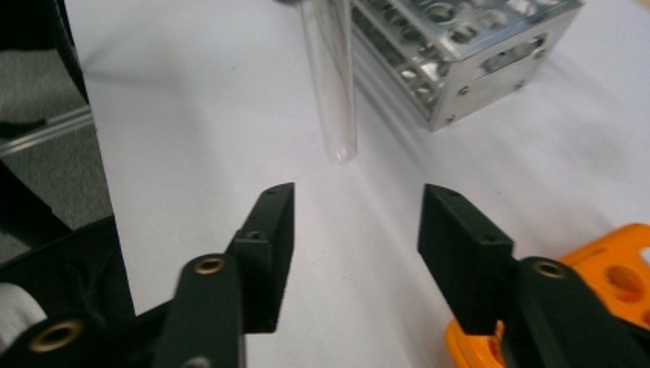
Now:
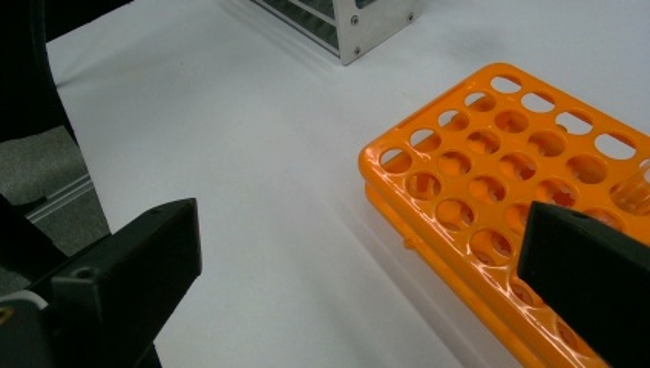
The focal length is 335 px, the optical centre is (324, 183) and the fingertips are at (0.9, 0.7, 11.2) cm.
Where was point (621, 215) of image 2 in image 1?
out of view
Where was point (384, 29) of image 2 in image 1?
[486, 98]
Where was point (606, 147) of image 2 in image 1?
out of view
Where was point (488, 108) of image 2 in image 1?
[634, 293]
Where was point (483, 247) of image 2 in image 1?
out of view
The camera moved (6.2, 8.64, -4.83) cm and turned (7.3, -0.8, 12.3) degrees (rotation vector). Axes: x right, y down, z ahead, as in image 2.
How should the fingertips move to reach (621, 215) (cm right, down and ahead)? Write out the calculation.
Match in image 1: out of view, so can't triangulate
Depth ≈ 15.2 cm
Right of the camera = (x - centre x) * depth / focal length = (621 - 324) * 15.2 / 335 = 13.5 cm
Down from the camera = (y - centre y) * depth / focal length = (215 - 183) * 15.2 / 335 = 1.5 cm
Offset = (right, down, depth) - fingertips = (13.5, 1.5, 15.2) - (0.9, 0.7, 11.2) = (12.6, 0.8, 4.0) cm
Between the fingers? no
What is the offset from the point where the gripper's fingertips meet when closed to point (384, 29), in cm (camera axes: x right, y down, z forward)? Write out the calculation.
Match in image 1: (486, 98)
Lens distortion: small
Without the rotation = (486, 98) rotated by (-7.3, 0.8, -12.3) degrees = (470, 110)
Shift in x = 470 - 384 = 86 px
Pixels from centre = 470 - 324 = 146 px
Depth = (focal length * move right - pixels from centre * move ahead) / shift = (335 * 6.2 - 146 * (-4.83)) / 86 = (2077 - (-705.18)) / 86 = 2782.18 / 86 = 32.4 cm
Right of the camera ≈ 5.8 cm
Down from the camera ≈ -15.0 cm
Offset = (right, down, depth) - fingertips = (5.8, -15.0, 32.4) - (0.9, 0.7, 11.2) = (4.9, -15.7, 21.2) cm
Between the fingers? no
